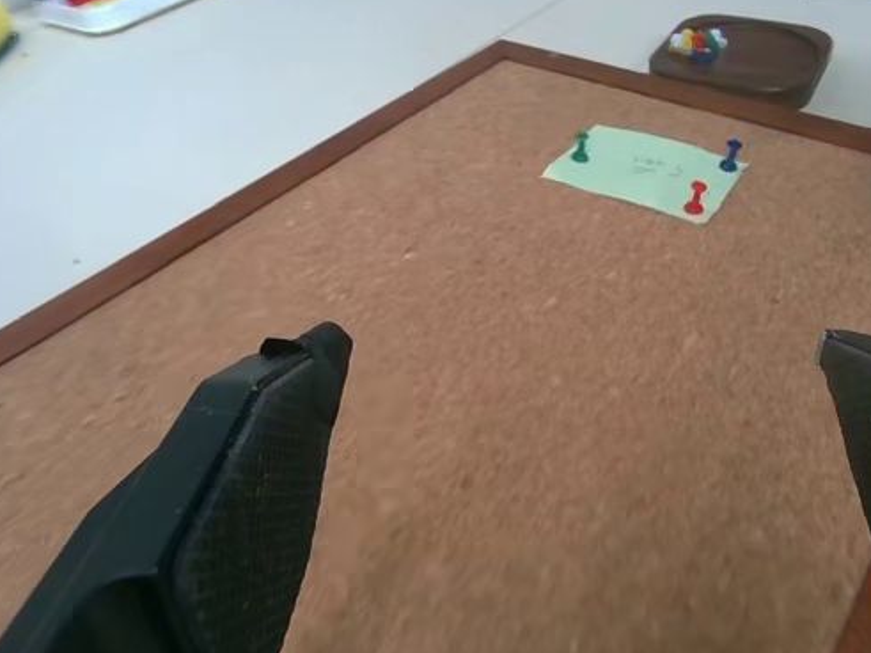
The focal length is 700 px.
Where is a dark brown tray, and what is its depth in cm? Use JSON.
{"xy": [772, 59], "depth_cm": 37.9}
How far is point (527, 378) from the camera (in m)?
0.215
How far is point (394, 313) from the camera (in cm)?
24.2
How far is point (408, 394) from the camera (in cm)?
21.4
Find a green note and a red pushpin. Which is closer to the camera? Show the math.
Green note: pixel (630, 165), depth ~ 30.2 cm
Red pushpin: pixel (694, 208), depth ~ 27.3 cm
Depths: 27.3 < 30.2
Answer: red pushpin
